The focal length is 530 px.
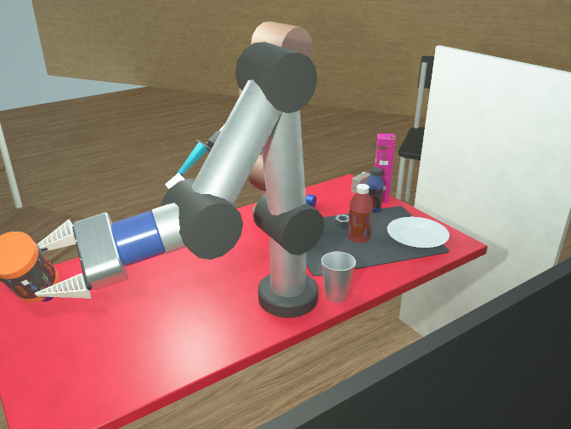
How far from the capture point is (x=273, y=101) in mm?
845

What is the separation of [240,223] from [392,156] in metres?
0.745

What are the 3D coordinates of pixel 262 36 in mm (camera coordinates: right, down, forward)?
(-53, -408, 1210)

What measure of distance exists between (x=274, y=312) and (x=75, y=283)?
0.426 metres

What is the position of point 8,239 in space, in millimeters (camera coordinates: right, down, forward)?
(-395, 36, 741)

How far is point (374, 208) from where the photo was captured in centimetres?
146.4

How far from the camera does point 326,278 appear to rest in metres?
1.104

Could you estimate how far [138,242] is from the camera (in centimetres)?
79.5

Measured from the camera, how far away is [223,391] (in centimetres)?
189.6

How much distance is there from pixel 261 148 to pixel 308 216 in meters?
0.189

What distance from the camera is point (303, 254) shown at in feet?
3.468

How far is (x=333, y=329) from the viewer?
2189 mm

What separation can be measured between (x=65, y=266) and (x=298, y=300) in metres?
0.575

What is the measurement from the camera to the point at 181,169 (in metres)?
1.201

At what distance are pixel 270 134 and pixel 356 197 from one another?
1.447ft

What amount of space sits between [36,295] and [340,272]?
569 mm

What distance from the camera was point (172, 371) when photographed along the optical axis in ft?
3.121

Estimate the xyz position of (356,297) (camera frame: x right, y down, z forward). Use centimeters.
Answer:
(15.3, 17.9, 114.5)
